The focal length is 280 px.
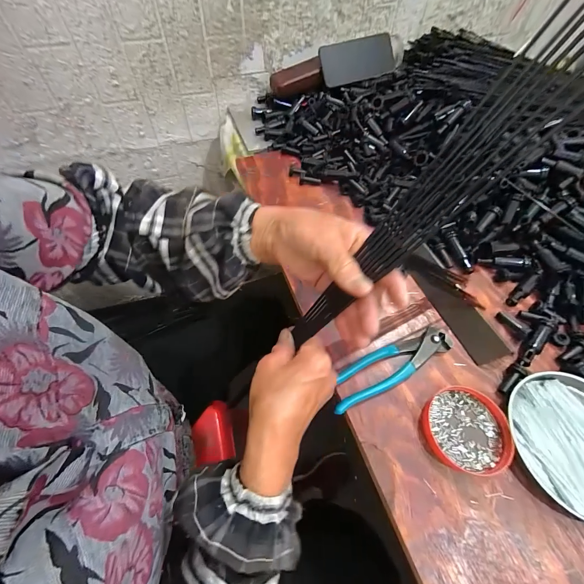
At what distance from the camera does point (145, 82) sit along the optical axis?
59.9 cm

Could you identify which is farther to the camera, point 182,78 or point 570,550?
point 182,78

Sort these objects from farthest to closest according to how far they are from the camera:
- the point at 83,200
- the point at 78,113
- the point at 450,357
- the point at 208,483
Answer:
the point at 78,113 → the point at 450,357 → the point at 83,200 → the point at 208,483

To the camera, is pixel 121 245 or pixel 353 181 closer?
pixel 121 245

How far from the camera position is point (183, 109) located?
663 mm

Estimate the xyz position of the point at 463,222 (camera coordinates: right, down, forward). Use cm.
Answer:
(26.5, -10.8, 43.0)

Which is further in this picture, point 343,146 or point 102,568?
point 343,146

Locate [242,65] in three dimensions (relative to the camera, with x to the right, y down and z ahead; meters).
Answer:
(-0.112, -0.515, 0.633)

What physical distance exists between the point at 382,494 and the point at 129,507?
21.6cm

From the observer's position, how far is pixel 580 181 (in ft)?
1.38

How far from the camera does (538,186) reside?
1.485ft

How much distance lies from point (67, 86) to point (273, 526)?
0.81m

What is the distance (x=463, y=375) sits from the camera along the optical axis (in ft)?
1.07

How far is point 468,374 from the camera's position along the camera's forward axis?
1.074 feet

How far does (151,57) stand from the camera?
56.6cm

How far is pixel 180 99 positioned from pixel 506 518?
88.6cm

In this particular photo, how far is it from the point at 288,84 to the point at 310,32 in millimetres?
138

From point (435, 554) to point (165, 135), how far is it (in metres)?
0.88

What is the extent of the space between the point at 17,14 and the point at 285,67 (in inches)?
19.19

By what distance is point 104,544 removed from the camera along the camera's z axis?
0.17 meters

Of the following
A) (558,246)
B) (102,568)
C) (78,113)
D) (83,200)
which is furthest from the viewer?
(78,113)

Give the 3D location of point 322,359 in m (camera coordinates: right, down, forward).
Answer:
(0.027, 0.060, 0.248)

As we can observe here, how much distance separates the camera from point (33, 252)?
0.684ft
